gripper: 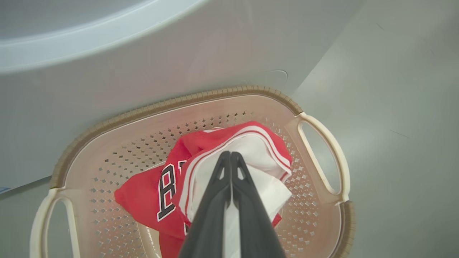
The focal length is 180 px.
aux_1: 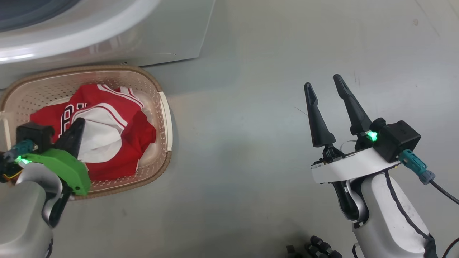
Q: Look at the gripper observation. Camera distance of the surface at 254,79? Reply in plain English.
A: The surface at 254,79 appears at a camera distance of 25.1cm.
